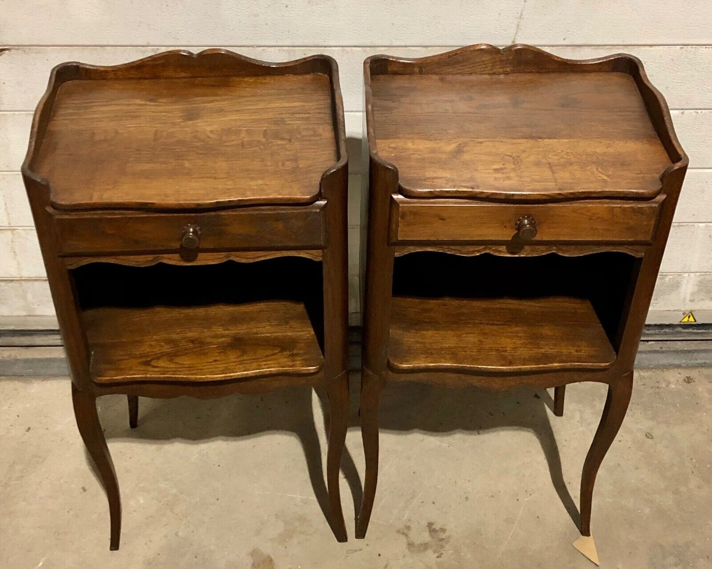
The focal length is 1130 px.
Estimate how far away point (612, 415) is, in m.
1.60
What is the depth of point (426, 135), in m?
1.45
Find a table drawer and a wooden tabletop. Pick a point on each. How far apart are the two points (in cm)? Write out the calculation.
Table drawer: pixel (190, 231), depth: about 135.2 cm
Wooden tabletop: pixel (189, 141), depth: about 143.7 cm
Gap across the image: about 11.9 cm
Depth gap = 143.7 - 135.2 = 8.5 cm
Distance = sqrt(gap across the image^2 + depth gap^2) = sqrt(11.9^2 + 8.5^2) = 14.6 cm
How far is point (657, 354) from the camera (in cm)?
207.8
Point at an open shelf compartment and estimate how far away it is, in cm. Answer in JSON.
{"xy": [201, 321], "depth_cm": 156.6}
